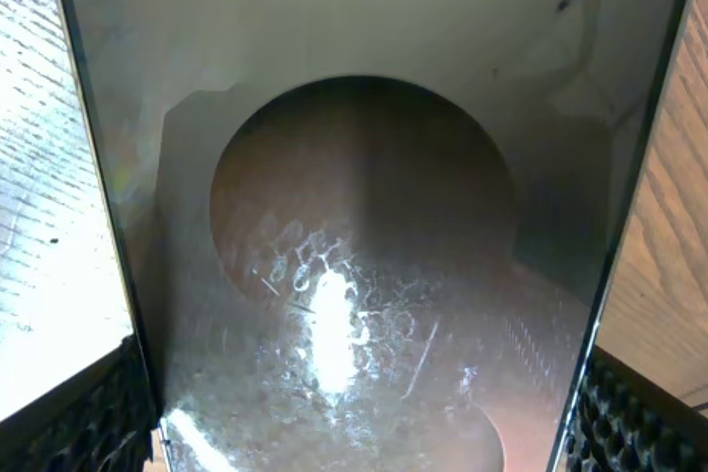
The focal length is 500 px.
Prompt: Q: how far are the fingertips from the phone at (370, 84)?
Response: It measures 5.7cm.

